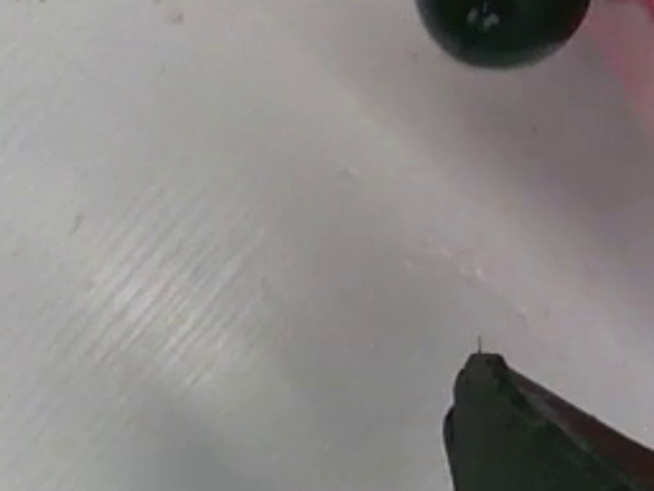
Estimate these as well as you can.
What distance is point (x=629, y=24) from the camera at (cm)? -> 20.0
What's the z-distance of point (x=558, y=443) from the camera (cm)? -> 11.3
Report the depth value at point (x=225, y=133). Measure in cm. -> 33.2
